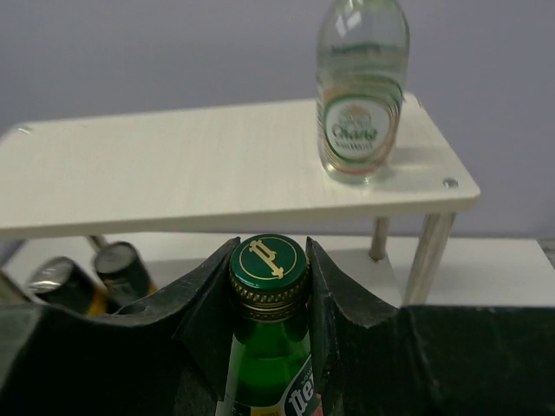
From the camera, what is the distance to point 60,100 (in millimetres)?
574

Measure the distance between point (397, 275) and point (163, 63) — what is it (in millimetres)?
536

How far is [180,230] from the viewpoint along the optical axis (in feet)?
0.93

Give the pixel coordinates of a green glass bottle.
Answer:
(268, 347)

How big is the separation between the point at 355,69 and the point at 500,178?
503mm

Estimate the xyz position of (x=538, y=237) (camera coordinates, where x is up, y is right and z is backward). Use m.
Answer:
(-0.064, 0.513, -0.680)

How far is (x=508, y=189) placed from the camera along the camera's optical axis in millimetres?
612

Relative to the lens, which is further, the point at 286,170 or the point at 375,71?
the point at 286,170

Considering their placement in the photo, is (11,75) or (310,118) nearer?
(310,118)

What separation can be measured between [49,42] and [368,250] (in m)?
0.61

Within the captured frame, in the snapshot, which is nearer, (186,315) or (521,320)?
(521,320)

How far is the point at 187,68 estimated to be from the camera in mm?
523

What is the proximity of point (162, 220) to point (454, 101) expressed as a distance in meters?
0.47

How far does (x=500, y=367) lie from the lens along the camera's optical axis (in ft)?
0.11

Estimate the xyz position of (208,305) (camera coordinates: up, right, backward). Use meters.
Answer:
(-0.023, -0.017, -0.077)

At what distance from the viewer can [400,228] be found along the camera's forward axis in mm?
682

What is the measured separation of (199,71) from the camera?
1.721 feet

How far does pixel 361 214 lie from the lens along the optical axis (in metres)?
0.28
